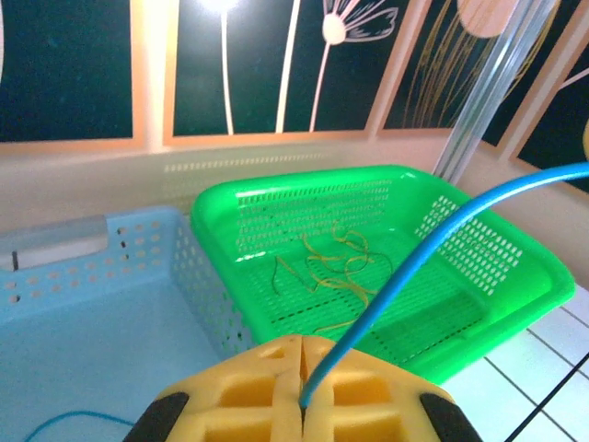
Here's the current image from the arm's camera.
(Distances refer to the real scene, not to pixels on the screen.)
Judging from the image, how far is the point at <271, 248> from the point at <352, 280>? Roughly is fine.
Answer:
11 cm.
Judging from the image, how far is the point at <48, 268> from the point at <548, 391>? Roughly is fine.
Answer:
50 cm.
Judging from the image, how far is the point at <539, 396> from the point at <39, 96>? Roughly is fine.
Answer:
56 cm.
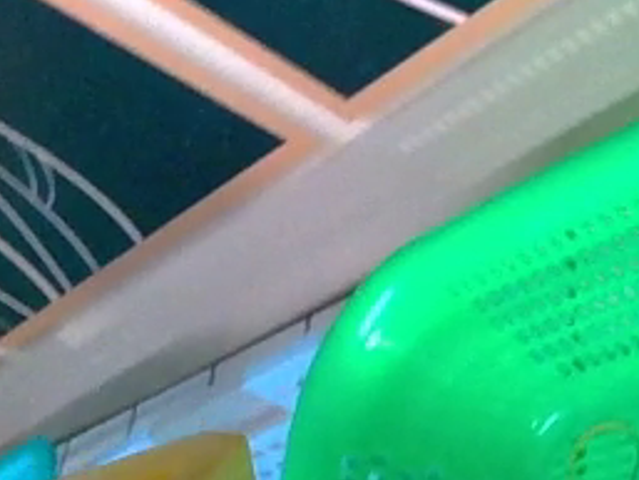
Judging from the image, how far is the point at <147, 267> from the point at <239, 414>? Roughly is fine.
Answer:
13 cm.
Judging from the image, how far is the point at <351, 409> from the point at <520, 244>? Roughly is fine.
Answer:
9 cm.
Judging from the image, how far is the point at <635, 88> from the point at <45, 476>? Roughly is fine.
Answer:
36 cm.
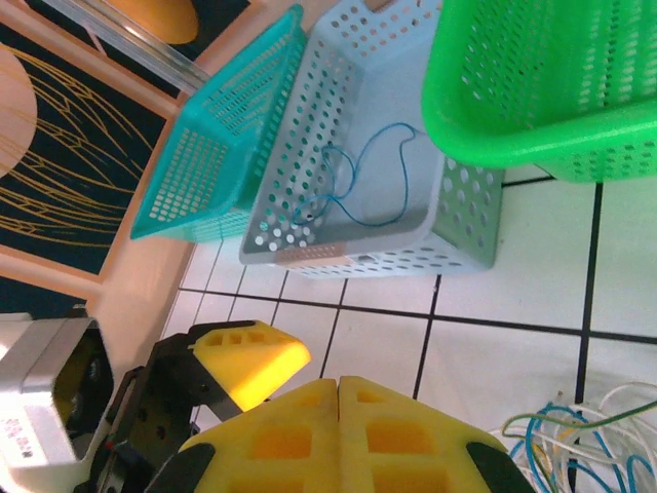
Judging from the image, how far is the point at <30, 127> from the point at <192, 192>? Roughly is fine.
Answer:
26 cm.
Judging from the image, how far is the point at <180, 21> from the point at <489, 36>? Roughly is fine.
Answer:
58 cm.
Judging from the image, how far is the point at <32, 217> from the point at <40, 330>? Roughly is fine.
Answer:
58 cm.
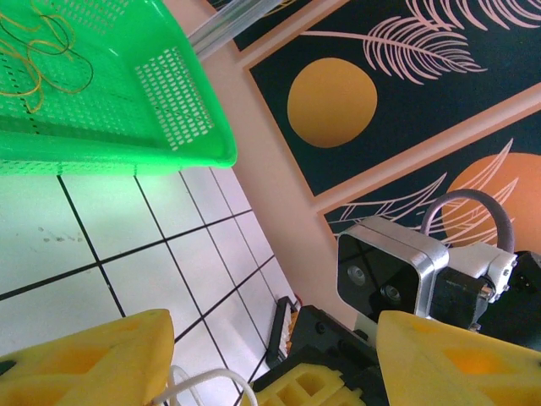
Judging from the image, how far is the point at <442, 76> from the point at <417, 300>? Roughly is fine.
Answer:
61 cm.
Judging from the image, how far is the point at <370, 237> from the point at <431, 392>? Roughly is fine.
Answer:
8 cm.
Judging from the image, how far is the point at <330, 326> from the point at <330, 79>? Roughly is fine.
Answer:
59 cm.
